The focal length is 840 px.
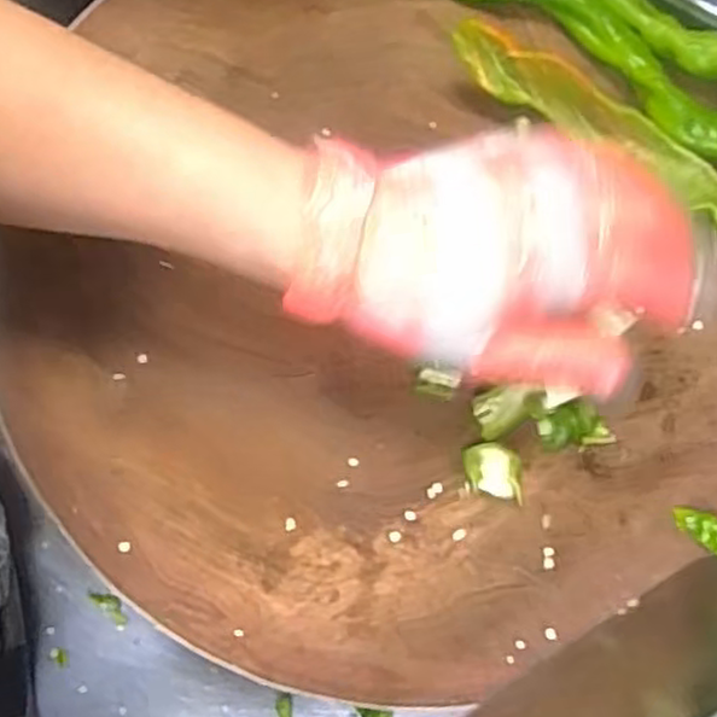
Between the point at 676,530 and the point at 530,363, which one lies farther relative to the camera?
the point at 676,530

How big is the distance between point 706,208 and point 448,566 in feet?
0.695

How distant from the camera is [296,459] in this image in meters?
0.400

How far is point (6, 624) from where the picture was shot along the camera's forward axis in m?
0.397

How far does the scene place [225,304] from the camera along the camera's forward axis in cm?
40.8

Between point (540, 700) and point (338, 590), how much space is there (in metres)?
0.099

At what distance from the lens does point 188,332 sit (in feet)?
1.332

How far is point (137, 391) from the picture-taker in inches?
15.78

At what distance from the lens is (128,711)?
0.459 meters

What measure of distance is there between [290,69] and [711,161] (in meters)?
0.215

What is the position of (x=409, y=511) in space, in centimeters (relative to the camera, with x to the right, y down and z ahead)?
(2.3, 7.1, 39.7)

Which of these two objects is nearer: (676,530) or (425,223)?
(425,223)

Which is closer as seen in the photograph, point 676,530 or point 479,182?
point 479,182

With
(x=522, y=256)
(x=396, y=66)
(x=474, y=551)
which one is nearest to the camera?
(x=522, y=256)

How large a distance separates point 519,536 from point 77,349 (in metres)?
0.228

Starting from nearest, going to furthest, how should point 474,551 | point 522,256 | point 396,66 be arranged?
point 522,256 < point 474,551 < point 396,66

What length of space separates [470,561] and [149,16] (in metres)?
0.322

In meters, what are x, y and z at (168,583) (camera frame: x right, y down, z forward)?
(-0.088, 0.103, 0.385)

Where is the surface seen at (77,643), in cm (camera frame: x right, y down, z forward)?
(-15.7, 15.9, 46.5)

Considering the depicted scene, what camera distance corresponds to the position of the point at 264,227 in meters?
0.301

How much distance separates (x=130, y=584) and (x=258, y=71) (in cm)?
26.4

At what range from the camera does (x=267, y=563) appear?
15.33 inches

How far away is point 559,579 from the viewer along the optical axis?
394 mm
